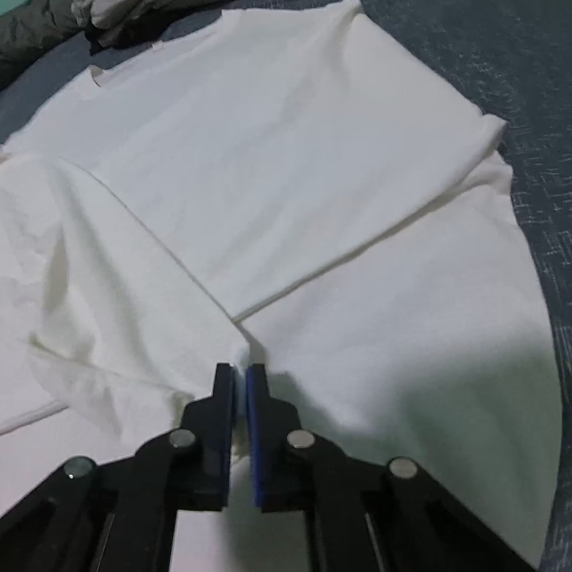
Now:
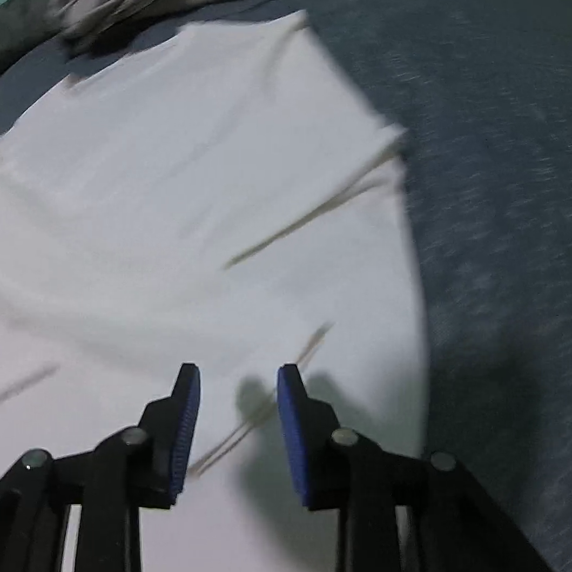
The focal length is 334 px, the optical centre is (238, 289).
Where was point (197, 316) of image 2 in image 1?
[278, 342]
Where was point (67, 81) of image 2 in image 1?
[90, 72]
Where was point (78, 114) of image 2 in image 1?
[106, 101]
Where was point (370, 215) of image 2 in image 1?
[485, 214]
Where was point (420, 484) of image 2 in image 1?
on the gripper
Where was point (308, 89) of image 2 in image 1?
[385, 71]
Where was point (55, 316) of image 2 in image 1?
[75, 336]
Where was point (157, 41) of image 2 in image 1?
[193, 29]
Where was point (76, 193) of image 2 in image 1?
[105, 183]
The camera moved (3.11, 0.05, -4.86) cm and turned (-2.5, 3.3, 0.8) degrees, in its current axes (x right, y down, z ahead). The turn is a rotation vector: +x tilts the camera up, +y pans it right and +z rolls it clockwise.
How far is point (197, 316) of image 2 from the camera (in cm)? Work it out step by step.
Same point in image 1: (278, 342)
Lens distortion: small
Without the rotation = (278, 342) rotated by (2.5, -3.3, -0.8) degrees = (259, 326)
Disparity in x = 259 - 197 = 62 px
Pixels from centre = 259 - 238 = 21 px
Depth = (focal length × move right - pixels from centre × move ahead) / disparity = (334 × 3.11 - 21 × (-4.86)) / 62 = (1038.74 - (-102.06)) / 62 = 1140.8 / 62 = 18.4 cm
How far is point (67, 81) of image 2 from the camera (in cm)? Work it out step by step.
Same point in image 1: (90, 72)
Lens distortion: too large to triangulate
Estimated depth ≈ 35.6 cm
